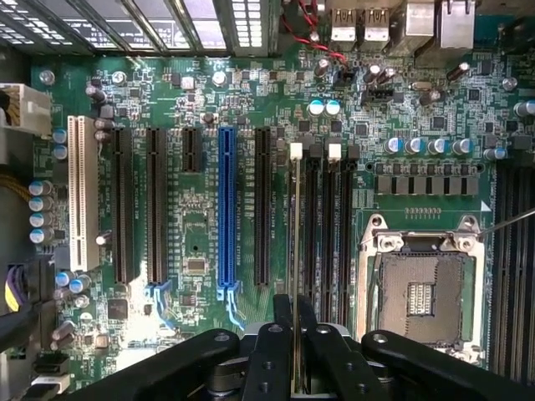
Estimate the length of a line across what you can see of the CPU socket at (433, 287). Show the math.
Physical span ≈ 7.7 cm
Edges: (358, 286), (483, 288)
Span in the image = √((483 - 358)² + (288 - 286)²) = 125 px
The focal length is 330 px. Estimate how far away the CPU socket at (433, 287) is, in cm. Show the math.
Depth = focal length · physical span / span in the image = 330 · 7.7 / 125 = 20.3 cm
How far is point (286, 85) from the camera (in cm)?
19.2
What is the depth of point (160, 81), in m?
0.191
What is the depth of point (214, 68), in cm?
19.1
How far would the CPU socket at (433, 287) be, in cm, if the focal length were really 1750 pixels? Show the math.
Depth = focal length · physical span / span in the image = 1750 · 7.7 / 125 = 107.8 cm
